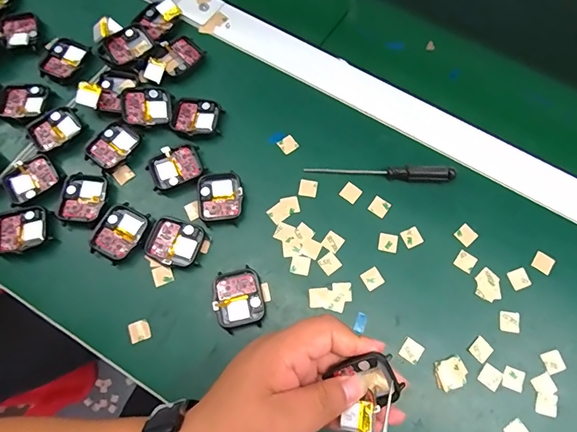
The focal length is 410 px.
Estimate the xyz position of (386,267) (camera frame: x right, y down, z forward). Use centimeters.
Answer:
(8.3, 4.3, 33.6)

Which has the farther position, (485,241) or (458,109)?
(458,109)

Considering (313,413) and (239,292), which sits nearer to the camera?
(313,413)

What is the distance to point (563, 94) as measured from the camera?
53.2cm

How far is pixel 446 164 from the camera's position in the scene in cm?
35.7

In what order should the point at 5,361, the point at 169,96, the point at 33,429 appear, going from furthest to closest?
the point at 5,361
the point at 169,96
the point at 33,429

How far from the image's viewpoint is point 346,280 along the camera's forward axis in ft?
1.094

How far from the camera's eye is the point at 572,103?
0.533 m

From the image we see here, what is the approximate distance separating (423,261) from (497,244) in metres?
0.066

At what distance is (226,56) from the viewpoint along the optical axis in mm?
407

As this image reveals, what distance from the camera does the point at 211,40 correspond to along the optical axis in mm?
416

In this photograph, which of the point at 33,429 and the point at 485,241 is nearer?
the point at 33,429

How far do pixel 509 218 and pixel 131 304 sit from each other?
32.7cm

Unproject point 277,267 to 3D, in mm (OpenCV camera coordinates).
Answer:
(-9, 44, 341)

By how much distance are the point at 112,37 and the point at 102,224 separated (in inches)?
7.23

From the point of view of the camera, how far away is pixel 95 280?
34.7 cm

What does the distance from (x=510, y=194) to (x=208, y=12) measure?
1.150 ft

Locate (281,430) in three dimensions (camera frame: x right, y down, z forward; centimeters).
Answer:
(-0.4, 12.0, 22.8)

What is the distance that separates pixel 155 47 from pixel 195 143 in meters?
0.109

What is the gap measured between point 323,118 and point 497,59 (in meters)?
0.324

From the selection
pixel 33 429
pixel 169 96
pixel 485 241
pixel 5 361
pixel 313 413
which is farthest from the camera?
pixel 5 361

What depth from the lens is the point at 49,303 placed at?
1.114 ft

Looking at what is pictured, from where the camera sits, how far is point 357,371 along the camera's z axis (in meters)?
0.267
